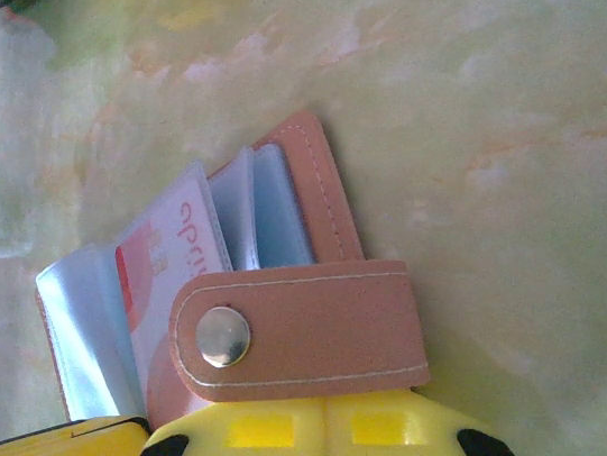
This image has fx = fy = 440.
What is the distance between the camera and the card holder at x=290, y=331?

7.2 cm.

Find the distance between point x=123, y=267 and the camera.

13.0 cm.

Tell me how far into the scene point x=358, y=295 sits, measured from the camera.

7.2 cm.

